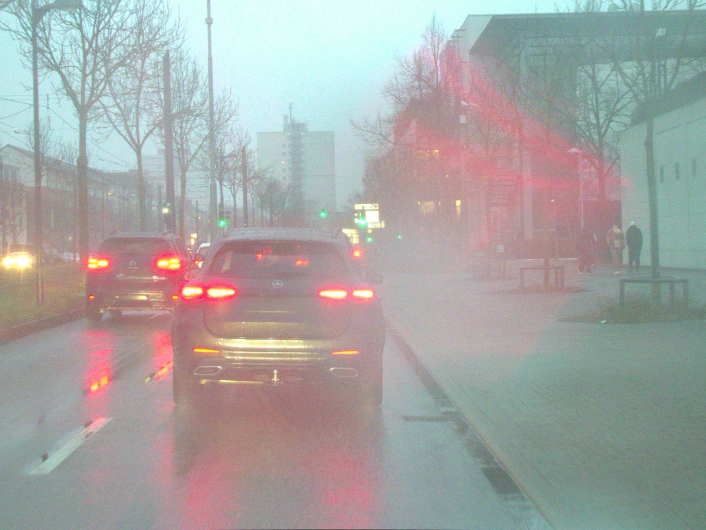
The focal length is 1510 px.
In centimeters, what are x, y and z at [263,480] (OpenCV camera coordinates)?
(-73, 173, 1222)

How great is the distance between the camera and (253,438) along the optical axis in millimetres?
12282

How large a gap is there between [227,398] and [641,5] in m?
15.1

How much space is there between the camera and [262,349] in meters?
12.3

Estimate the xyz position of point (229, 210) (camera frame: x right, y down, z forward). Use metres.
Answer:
(-1.01, -0.44, 12.38)

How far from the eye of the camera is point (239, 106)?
1230 cm

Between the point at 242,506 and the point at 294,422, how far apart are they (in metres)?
0.79

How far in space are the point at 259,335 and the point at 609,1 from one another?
49.2 feet

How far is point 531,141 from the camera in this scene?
3842 centimetres

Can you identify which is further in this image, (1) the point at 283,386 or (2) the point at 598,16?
(2) the point at 598,16

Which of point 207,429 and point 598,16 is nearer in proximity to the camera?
point 207,429

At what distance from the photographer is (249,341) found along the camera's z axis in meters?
12.4

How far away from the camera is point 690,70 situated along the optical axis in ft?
84.4

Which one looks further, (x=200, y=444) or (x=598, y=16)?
(x=598, y=16)

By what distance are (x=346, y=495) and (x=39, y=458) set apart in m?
2.83

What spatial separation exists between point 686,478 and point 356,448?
3.77 metres

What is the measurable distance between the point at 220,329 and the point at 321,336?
0.83 metres

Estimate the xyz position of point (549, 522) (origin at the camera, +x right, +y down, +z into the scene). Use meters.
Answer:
(1.04, 1.36, 8.05)

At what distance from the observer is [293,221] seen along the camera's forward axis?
12.4m

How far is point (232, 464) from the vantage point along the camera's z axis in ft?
40.1

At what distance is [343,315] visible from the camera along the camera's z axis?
1237cm
